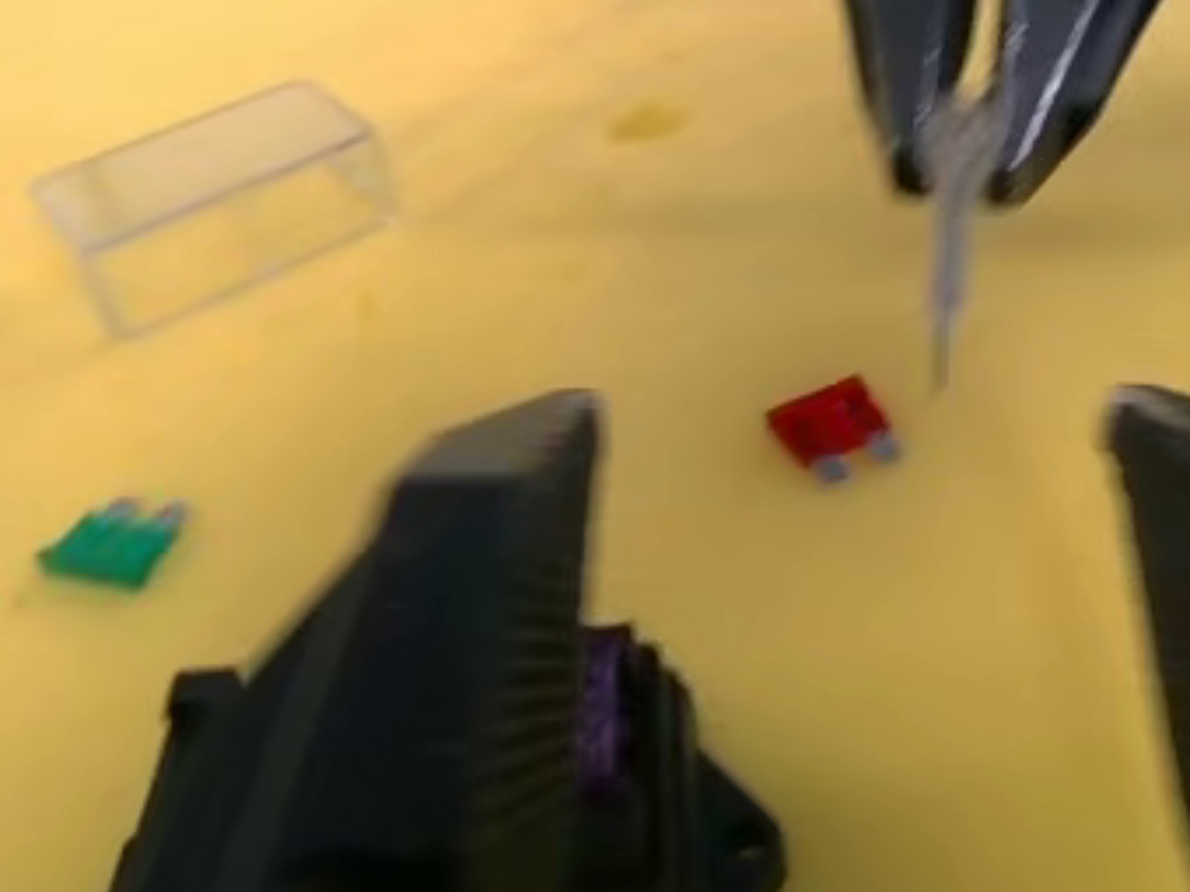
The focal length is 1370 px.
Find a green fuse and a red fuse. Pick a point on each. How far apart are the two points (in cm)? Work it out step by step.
Green fuse: at (117, 543), depth ≈ 23.5 cm
Red fuse: at (831, 421), depth ≈ 24.1 cm
Offset across the image ≈ 12.5 cm
Depth offset = 24.1 - 23.5 = 0.6 cm
Straight-line distance = √(offset across the image² + depth offset²) = √(12.5² + 0.6²) = 12.5 cm
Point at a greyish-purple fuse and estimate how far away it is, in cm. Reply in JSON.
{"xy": [607, 708], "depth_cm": 16.4}
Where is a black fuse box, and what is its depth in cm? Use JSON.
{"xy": [645, 886], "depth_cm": 15.6}
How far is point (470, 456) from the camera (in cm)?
8.1
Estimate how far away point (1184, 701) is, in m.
0.087
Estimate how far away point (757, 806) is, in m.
0.178
